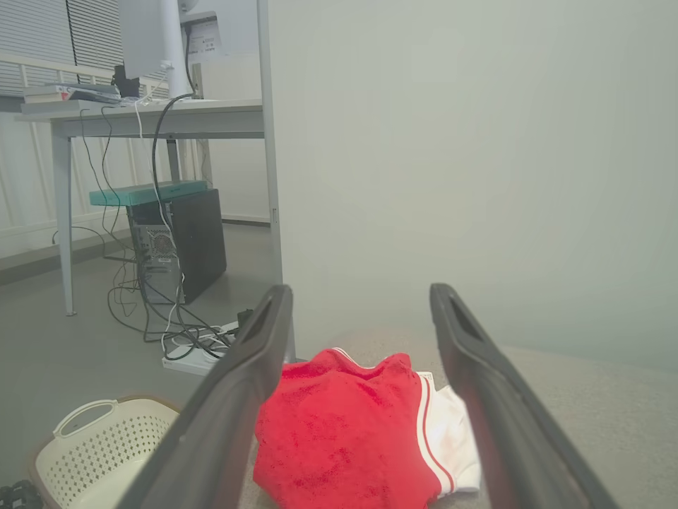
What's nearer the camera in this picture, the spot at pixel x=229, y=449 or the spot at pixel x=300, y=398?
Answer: spot at pixel x=229, y=449
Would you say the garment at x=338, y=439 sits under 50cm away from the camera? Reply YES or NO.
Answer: YES
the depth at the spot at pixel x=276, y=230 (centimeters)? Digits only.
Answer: 92.8
